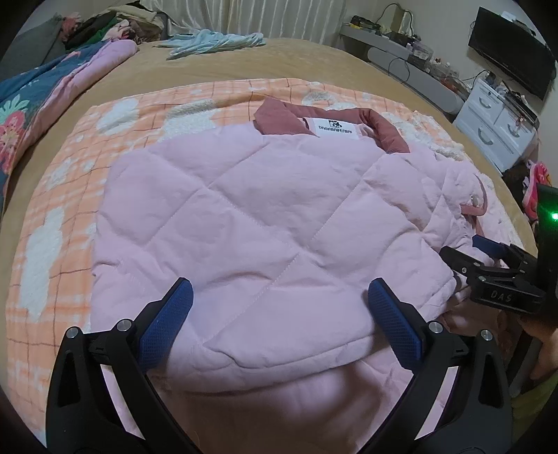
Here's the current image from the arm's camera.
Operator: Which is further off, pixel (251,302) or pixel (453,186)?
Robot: Pixel (453,186) is the more distant one.
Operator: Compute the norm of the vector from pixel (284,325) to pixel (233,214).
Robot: Best guess: 66 millimetres.
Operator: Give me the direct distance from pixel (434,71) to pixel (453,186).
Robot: The distance is about 2025 millimetres.
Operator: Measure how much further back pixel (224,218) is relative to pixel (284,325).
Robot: I'd say 25 millimetres.
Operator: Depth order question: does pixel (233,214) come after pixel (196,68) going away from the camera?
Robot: no
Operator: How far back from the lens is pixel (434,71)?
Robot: 1167 millimetres.
